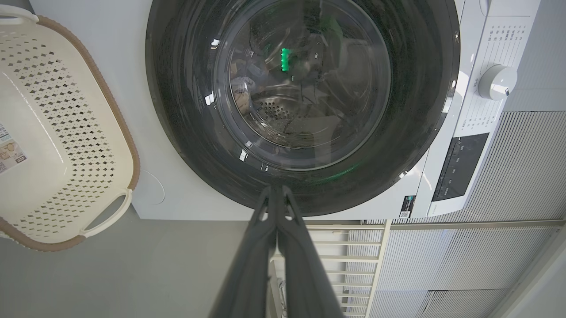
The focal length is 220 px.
the surface at (280,126) depth (from camera):
0.419 metres
estimated depth of the surface at (341,128):
0.393 metres
lens-to-surface at (140,20) distance:
0.317 metres
3D dist the surface at (368,81) to the surface at (392,154):
0.129 metres
